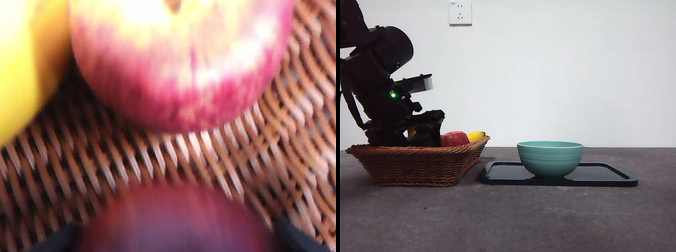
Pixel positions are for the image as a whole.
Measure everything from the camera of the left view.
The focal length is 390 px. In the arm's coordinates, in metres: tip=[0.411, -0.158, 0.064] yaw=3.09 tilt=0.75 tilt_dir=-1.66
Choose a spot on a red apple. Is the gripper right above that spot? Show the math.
Red apple: at (180, 24)
Going straight down, the gripper lands at: (181, 231)
Gap right in the image ≈ -0.001 m
Gap up in the image ≈ 0.048 m
Image right, in the arm's axes = (cos(yaw), sin(yaw)) = (cos(3.09), sin(3.09)) = (-0.999, 0.052)
Image up, in the arm's axes = (-sin(yaw), cos(yaw)) = (-0.052, -0.999)
Move = gap right × image right + gap up × image up = -0.001 × (-0.999, 0.052) + 0.048 × (-0.052, -0.999) = (-0.001, -0.048) m
Target = tip + move = (0.411, -0.158) + (-0.001, -0.048) = (0.410, -0.206) m
Length of the move = √((-0.001)² + (-0.048)²) = 0.048 m
Lined up (within 0.02 m)? 0.048 ≥ 0.02, so no
